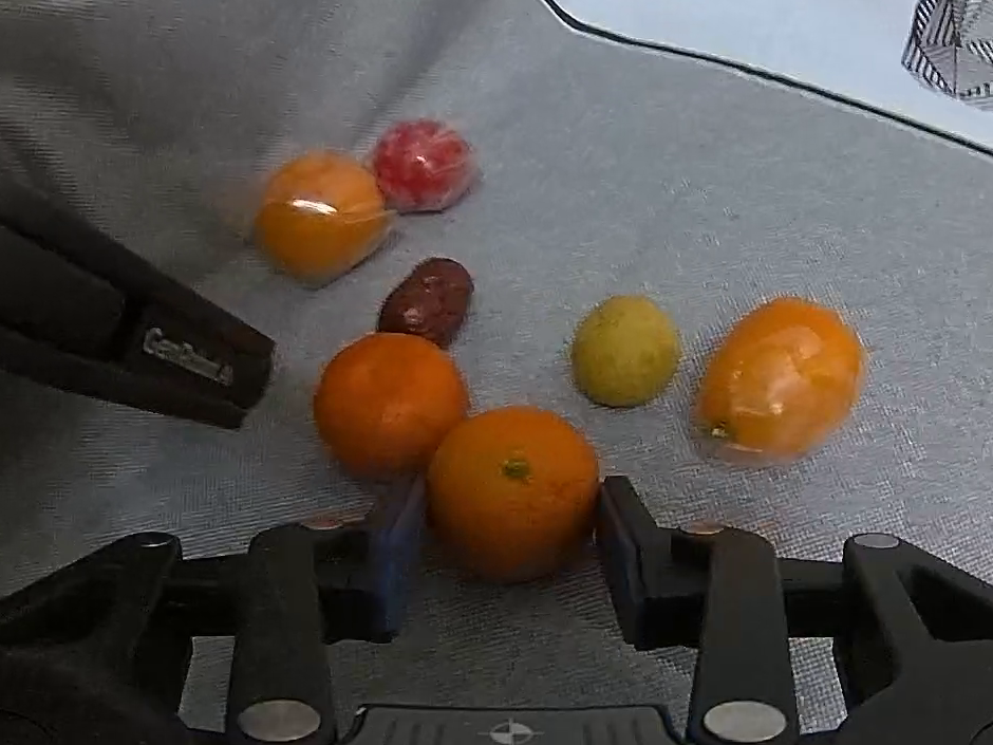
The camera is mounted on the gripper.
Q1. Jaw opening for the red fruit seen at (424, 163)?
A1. Close to 3.2 centimetres.

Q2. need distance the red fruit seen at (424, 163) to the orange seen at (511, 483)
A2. 13.7 centimetres

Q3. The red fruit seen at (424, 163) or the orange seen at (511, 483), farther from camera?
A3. The red fruit sits farther back.

